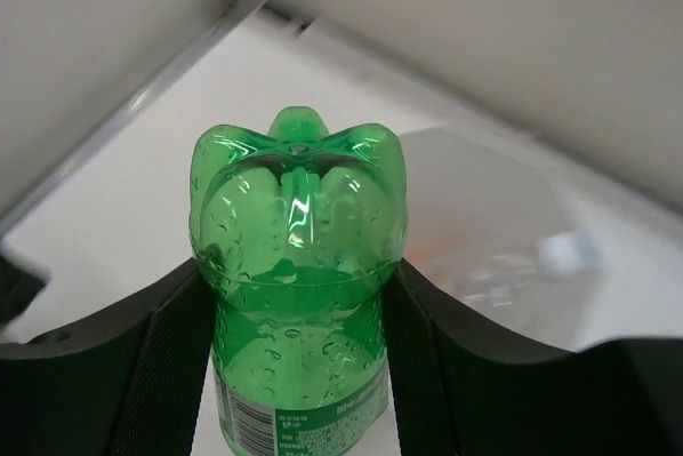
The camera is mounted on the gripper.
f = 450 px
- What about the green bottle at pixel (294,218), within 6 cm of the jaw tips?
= yep
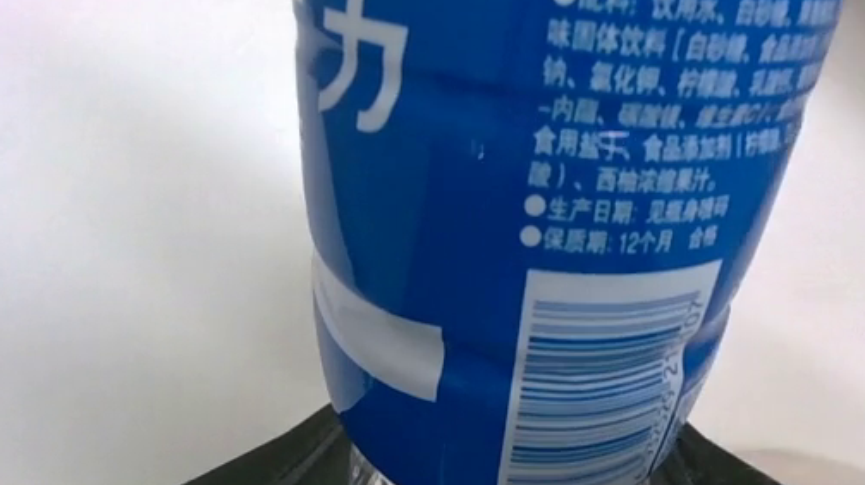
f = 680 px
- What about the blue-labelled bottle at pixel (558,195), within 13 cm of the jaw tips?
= yep
